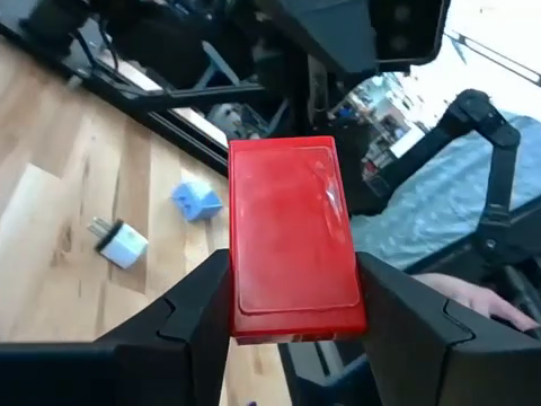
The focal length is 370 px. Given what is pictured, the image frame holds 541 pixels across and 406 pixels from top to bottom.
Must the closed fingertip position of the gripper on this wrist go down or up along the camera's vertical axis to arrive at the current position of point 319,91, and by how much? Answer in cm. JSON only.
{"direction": "up", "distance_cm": 8.8}

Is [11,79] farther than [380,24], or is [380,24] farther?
[11,79]

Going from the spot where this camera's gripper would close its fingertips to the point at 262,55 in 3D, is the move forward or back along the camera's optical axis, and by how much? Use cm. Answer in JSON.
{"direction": "forward", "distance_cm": 10.4}

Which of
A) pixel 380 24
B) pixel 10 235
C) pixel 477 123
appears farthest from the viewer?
pixel 477 123

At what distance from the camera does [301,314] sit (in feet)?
0.30

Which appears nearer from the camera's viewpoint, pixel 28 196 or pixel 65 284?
pixel 65 284

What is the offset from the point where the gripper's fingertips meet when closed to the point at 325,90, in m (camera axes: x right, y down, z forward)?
(0.027, -0.088, 0.114)

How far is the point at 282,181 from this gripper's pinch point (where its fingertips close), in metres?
0.03

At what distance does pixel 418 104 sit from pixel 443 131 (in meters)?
3.34

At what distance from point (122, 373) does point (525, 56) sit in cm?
415.8

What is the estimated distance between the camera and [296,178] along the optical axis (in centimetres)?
11.0

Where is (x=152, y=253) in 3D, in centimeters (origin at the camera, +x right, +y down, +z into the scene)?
(-12.6, 5.4, 38.4)

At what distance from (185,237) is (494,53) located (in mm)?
3953

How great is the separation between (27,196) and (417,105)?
3.93 meters

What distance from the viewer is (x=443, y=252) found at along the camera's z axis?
7.262 ft

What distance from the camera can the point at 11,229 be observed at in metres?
0.28

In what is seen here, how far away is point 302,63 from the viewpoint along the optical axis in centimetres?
21.6

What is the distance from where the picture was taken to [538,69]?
3.20 meters

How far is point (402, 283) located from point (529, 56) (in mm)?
4093

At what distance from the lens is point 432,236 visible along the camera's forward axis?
7.888ft

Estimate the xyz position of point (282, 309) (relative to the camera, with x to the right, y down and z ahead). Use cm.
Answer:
(0.3, 2.7, 9.2)

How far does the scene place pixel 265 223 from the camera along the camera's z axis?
0.10 m

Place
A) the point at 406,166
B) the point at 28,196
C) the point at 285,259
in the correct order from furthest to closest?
the point at 406,166, the point at 28,196, the point at 285,259

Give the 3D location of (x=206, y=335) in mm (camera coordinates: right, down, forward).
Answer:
(-12, 25, 69)

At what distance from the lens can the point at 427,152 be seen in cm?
74.3

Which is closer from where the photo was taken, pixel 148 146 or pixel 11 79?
pixel 11 79

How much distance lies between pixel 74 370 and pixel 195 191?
447 millimetres
